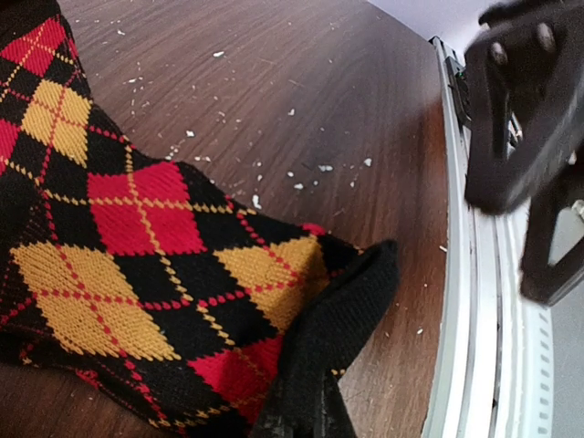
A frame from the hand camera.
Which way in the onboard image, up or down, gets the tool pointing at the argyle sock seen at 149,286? up
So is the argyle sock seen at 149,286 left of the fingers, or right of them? left
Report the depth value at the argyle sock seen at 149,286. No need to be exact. 9 cm
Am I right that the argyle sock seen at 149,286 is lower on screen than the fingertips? no
